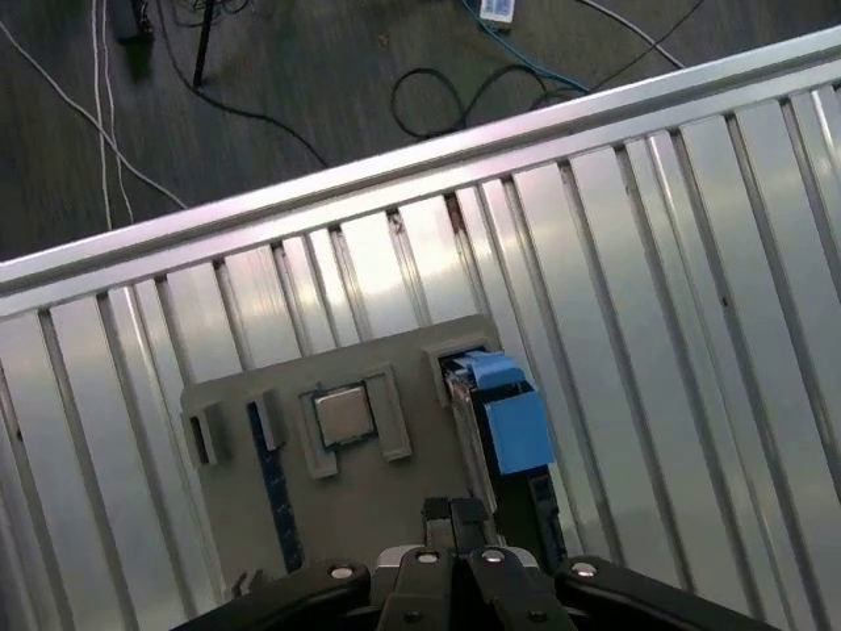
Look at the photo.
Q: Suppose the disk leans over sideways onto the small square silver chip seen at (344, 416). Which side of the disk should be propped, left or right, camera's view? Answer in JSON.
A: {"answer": "left"}
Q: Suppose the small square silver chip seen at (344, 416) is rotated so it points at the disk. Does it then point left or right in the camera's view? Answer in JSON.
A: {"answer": "right"}
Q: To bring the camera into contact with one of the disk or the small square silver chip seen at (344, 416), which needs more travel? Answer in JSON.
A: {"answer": "the small square silver chip"}
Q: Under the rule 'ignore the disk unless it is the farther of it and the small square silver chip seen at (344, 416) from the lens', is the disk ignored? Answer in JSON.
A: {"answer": "yes"}
